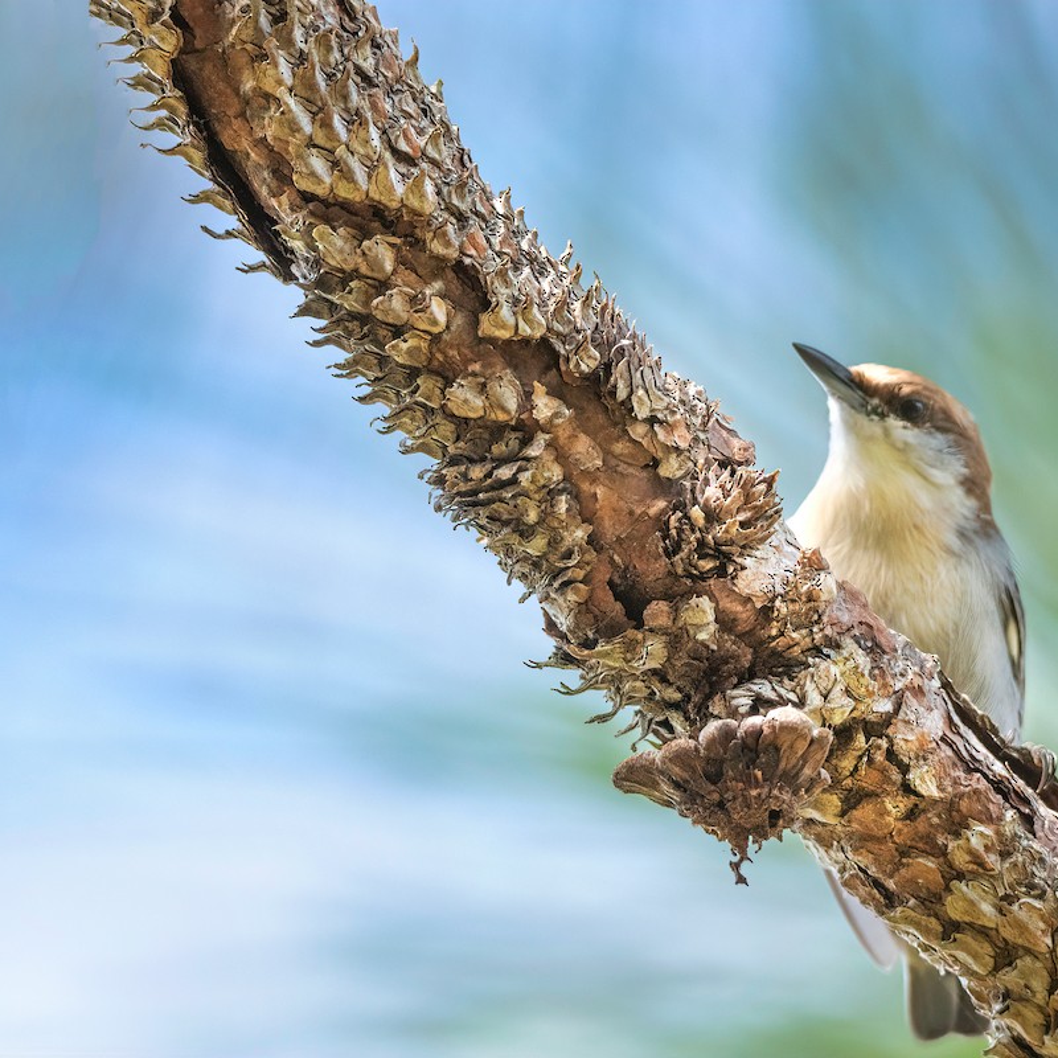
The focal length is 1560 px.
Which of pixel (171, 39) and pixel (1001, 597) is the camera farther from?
Probably pixel (1001, 597).
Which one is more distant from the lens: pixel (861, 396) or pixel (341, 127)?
Pixel (861, 396) lies farther out.
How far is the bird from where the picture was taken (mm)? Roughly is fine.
Estimated at 214 millimeters.
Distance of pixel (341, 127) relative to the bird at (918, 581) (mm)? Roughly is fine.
Straight line: 119 millimeters.
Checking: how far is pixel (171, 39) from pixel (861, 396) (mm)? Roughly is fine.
It's about 122 millimeters.
